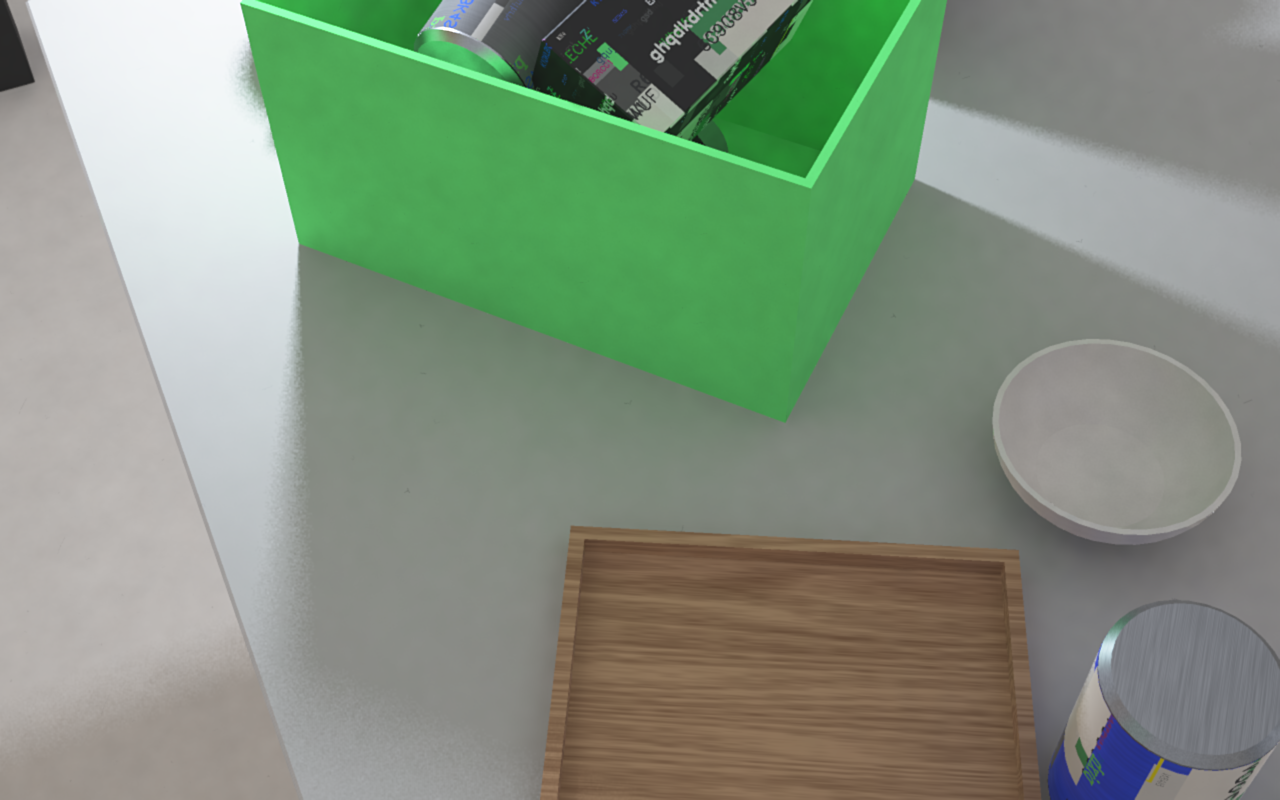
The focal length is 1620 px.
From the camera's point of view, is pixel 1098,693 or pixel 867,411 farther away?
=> Pixel 867,411 is farther.
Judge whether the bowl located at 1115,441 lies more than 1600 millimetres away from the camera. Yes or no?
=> no
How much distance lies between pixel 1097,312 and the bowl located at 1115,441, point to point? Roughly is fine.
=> approx 92 millimetres
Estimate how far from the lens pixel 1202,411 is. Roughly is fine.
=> It's roughly 812 millimetres from the lens.
